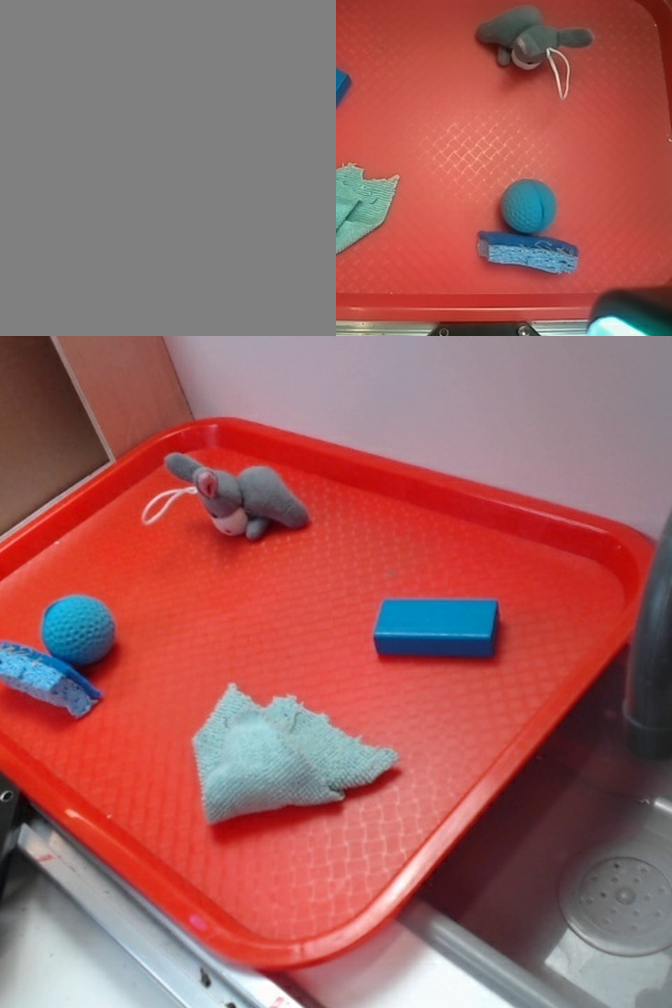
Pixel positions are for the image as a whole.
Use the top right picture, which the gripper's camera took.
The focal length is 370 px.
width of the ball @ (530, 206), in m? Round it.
I'd say 0.04 meters.
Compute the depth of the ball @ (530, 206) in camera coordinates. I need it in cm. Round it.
Close to 26 centimeters.
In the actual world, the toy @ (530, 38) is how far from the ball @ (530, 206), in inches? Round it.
~5 inches
